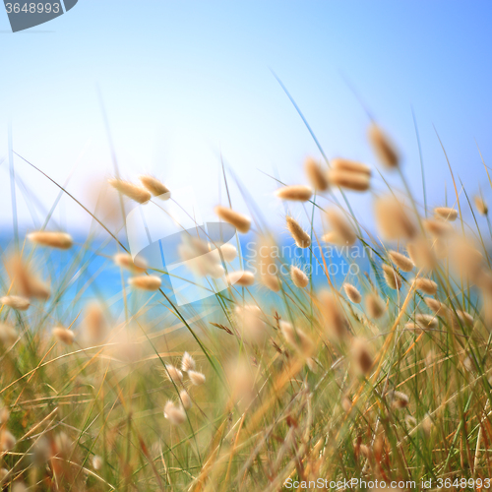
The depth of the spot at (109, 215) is 40.6 centimetres.
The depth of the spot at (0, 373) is 39.4 centimetres.
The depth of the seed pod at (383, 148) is 32.4 centimetres.
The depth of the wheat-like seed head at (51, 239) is 32.7 centimetres.
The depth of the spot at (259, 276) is 37.0 centimetres.
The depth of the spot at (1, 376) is 39.4 centimetres.
